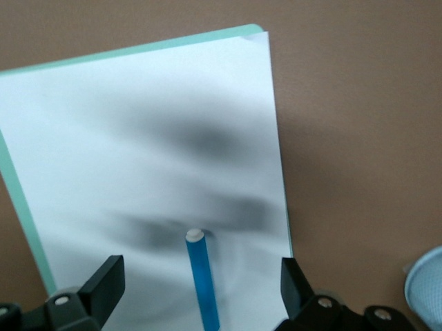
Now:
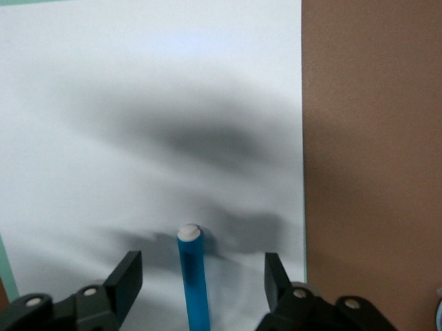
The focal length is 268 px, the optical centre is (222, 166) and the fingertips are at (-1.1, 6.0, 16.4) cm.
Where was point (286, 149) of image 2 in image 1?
[265, 145]
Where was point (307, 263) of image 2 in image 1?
[292, 240]
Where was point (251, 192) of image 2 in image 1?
[240, 182]
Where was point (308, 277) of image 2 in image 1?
[293, 252]
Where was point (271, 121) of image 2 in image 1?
[252, 122]
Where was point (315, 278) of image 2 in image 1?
[300, 252]
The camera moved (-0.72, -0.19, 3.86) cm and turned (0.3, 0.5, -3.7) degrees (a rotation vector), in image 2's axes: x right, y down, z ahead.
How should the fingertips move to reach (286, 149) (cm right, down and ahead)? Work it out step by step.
In image 1: (265, 145)
Lens distortion: small
Without the rotation = (265, 145) rotated by (-0.3, -0.5, 3.7) degrees = (264, 149)
Shift in x = 264 − 286 = -22 px
Pixels from centre = 264 − 222 = 42 px
Depth = (focal length × move right − pixels from centre × move ahead) ÷ shift = (268 × (-0.72) − 42 × 3.86) ÷ (-22) = (-192.96 − 162.12) ÷ (-22) = -355.08 ÷ (-22) = 16.1 cm
Right of the camera = (x − centre x) × depth ÷ focal length = (286 − 222) × 16.1 ÷ 268 = 3.8 cm
Down from the camera = (y − centre y) × depth ÷ focal length = (149 − 166) × 16.1 ÷ 268 = -1.0 cm
From the fingertips = (right, down, depth) − fingertips = (3.8, -1.0, 16.1) − (-1.1, 6.0, 16.4) = (4.9, -7.0, -0.3) cm
Would the fingertips close on that exact spot? no
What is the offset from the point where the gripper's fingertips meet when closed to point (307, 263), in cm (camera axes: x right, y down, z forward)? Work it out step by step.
In image 1: (292, 240)
Lens distortion: small
Without the rotation = (292, 240) rotated by (-0.3, -0.5, 3.7) degrees = (285, 246)
Shift in x = 285 − 307 = -22 px
Pixels from centre = 285 − 222 = 63 px
Depth = (focal length × move right − pixels from centre × move ahead) ÷ shift = (268 × (-0.72) − 63 × 3.86) ÷ (-22) = (-192.96 − 243.18) ÷ (-22) = -436.14 ÷ (-22) = 19.8 cm
Right of the camera = (x − centre x) × depth ÷ focal length = (307 − 222) × 19.8 ÷ 268 = 6.3 cm
Down from the camera = (y − centre y) × depth ÷ focal length = (263 − 166) × 19.8 ÷ 268 = 7.2 cm
From the fingertips = (right, down, depth) − fingertips = (6.3, 7.2, 19.8) − (-1.1, 6.0, 16.4) = (7.4, 1.2, 3.4) cm
Would the fingertips close on that exact spot? no
